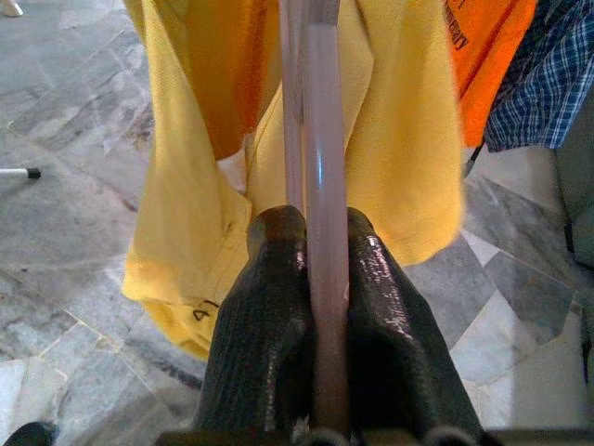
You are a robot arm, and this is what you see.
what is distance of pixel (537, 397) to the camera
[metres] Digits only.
0.862
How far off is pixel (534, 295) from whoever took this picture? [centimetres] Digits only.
104.5
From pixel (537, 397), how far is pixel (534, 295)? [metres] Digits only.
0.291
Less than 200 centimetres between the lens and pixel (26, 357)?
Yes
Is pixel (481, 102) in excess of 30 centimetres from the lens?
Yes
